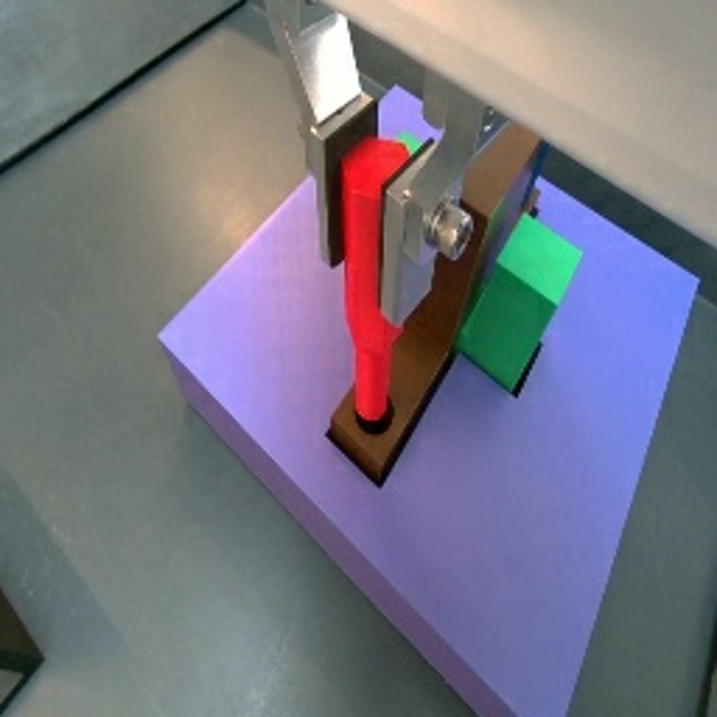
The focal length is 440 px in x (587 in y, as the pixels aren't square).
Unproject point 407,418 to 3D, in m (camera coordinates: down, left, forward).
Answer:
(0.022, -0.027, 0.210)

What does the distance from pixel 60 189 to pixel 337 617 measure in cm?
32.7

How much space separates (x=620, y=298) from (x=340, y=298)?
167 millimetres

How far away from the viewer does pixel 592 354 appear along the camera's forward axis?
0.242 meters

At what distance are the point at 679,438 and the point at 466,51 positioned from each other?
0.300m

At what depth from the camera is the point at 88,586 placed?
0.231 metres

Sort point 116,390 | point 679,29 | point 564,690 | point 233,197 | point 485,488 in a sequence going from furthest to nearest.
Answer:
point 233,197 > point 116,390 > point 485,488 > point 564,690 > point 679,29

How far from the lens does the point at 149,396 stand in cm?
27.8

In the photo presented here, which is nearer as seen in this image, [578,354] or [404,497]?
[404,497]

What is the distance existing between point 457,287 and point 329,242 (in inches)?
2.85

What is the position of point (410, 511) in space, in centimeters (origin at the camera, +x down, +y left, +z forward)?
(5.3, -2.8, 20.1)

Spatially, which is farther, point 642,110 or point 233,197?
point 233,197

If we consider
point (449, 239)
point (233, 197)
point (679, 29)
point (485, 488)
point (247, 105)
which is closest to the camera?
point (679, 29)

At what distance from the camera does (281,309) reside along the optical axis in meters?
0.244

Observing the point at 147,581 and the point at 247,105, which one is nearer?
the point at 147,581

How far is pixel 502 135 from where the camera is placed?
0.187m

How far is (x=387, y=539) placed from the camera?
196mm

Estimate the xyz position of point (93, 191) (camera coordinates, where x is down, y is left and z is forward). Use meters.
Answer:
(-0.100, 0.206, 0.348)

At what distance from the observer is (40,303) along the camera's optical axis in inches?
11.91

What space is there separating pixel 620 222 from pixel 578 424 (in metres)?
0.191

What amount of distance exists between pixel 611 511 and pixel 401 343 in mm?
117

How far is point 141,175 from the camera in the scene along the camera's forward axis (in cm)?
35.9

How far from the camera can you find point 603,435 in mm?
222
